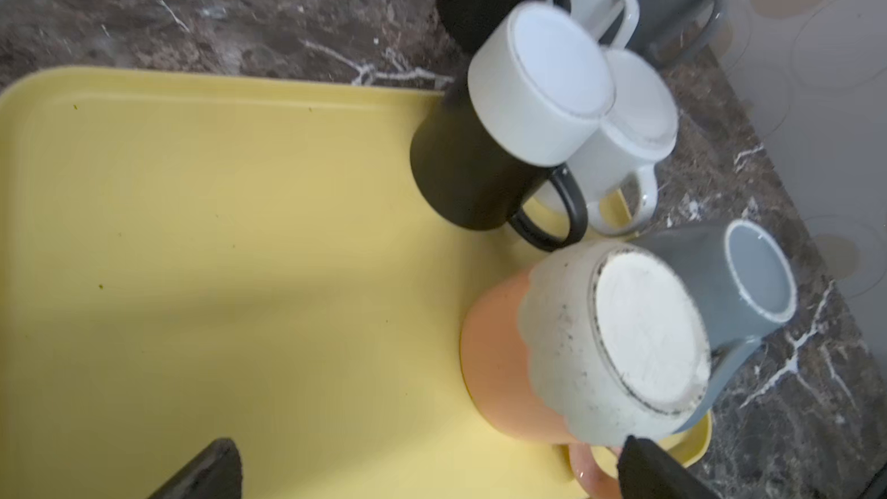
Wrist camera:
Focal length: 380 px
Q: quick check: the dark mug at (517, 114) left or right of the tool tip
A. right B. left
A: A
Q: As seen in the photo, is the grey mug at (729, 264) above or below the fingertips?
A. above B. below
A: A
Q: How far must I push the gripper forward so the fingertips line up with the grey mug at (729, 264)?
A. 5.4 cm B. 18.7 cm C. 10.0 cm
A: C
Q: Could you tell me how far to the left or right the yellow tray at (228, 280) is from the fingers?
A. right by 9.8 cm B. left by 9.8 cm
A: B
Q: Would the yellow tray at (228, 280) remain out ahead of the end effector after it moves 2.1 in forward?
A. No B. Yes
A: B
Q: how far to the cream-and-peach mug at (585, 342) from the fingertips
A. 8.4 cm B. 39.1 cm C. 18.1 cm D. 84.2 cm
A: A
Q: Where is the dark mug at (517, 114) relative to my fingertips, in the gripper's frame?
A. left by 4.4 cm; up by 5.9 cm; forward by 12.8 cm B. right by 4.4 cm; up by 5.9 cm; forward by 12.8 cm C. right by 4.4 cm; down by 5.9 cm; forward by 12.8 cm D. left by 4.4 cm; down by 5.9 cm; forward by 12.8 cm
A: B
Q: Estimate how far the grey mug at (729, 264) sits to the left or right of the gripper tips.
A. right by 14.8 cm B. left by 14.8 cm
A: A
